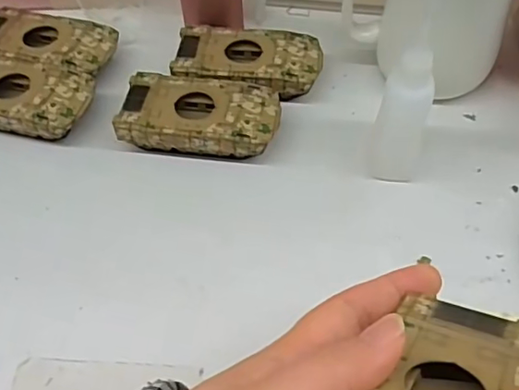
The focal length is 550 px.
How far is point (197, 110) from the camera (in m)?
0.333
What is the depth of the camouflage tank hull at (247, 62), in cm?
37.5
